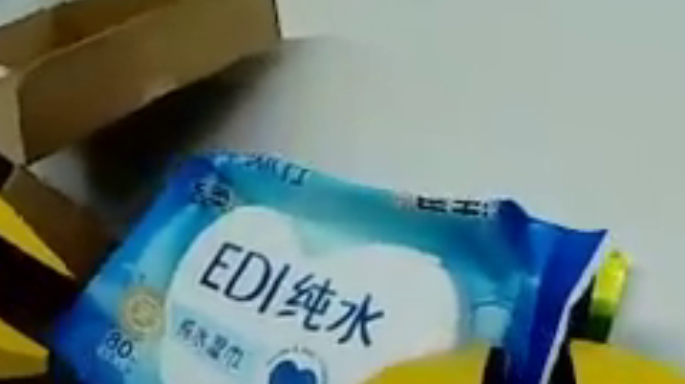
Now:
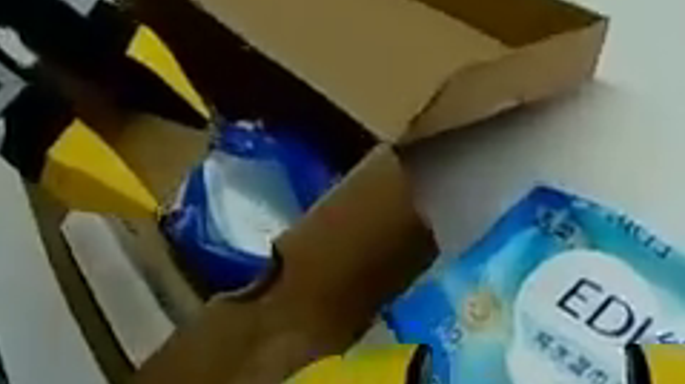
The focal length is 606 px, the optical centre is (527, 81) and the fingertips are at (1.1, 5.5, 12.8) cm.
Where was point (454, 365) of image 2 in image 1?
[130, 382]
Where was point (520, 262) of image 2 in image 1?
[176, 246]
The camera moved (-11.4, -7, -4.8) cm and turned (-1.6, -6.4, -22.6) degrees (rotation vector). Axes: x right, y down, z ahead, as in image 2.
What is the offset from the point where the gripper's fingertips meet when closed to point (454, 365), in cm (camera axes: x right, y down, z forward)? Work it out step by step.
Same point in image 1: (130, 382)
Lens distortion: too large to triangulate
Depth ≈ 21.5 cm
Right of the camera ≈ -2.8 cm
Down from the camera ≈ 11.0 cm
From the fingertips = (right, down, depth) - fingertips = (-2.8, 11.0, 21.5) - (1.1, 5.5, 12.8) = (-3.9, 5.5, 8.7) cm
Would the fingertips close on that exact spot? no
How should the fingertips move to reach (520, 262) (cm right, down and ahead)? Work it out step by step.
Same point in image 1: (176, 246)
Lens distortion: too large to triangulate
Depth ≈ 24.7 cm
Right of the camera ≈ -0.3 cm
Down from the camera ≈ 7.6 cm
From the fingertips = (right, down, depth) - fingertips = (-0.3, 7.6, 24.7) - (1.1, 5.5, 12.8) = (-1.4, 2.1, 11.9) cm
Would the fingertips close on that exact spot? no
